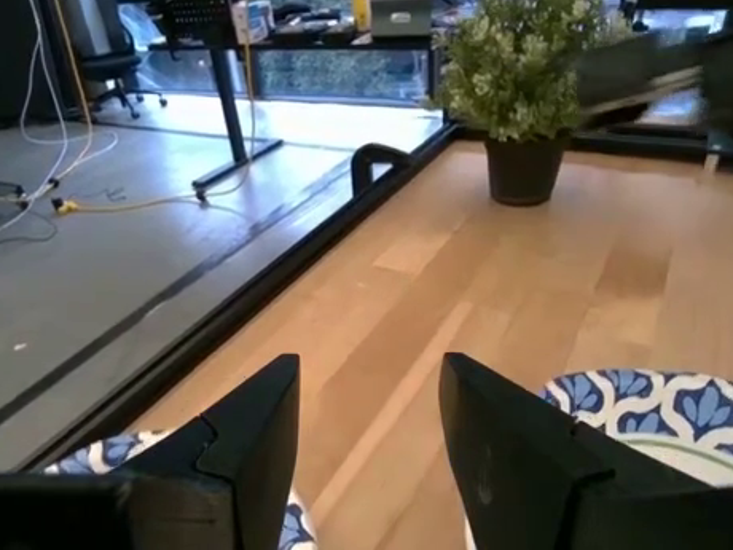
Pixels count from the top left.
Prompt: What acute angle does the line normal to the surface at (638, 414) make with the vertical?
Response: around 47°

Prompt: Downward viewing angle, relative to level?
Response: around 33°

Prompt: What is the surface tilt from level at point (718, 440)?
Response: around 39°

